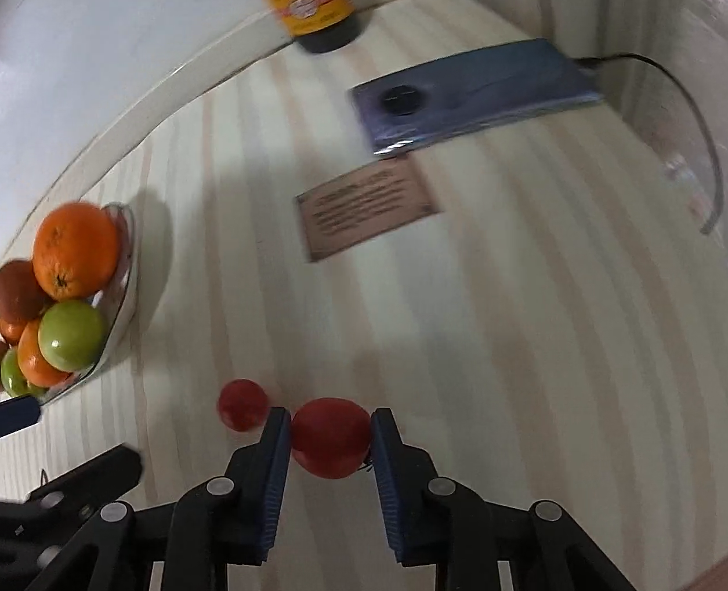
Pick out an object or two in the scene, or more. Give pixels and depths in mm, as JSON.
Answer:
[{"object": "blue phone", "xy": [475, 96], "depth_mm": 186}, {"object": "brown card", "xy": [365, 207], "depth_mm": 191}, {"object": "larger tomato", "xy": [330, 438], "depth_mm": 114}]

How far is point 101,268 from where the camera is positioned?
0.21 m

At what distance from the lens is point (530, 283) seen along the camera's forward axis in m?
0.15

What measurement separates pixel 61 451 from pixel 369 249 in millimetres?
327

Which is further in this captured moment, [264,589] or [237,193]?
[237,193]

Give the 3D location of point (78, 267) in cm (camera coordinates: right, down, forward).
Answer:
(-19.5, -2.5, 19.0)

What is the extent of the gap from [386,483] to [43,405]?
348 mm

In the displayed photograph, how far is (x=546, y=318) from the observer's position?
14.4cm

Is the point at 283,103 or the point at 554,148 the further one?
the point at 283,103

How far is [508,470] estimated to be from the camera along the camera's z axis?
0.13 metres

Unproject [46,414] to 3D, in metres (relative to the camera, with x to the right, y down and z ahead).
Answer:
(-0.322, 0.115, 0.244)

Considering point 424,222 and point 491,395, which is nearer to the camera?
point 491,395

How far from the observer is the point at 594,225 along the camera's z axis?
14.9cm

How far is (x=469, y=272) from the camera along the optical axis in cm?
16.2

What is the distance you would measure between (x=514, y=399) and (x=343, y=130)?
185 mm

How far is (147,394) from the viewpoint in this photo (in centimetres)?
20.1

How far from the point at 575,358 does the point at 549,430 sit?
3.2cm

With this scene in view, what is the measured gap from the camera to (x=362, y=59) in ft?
0.78
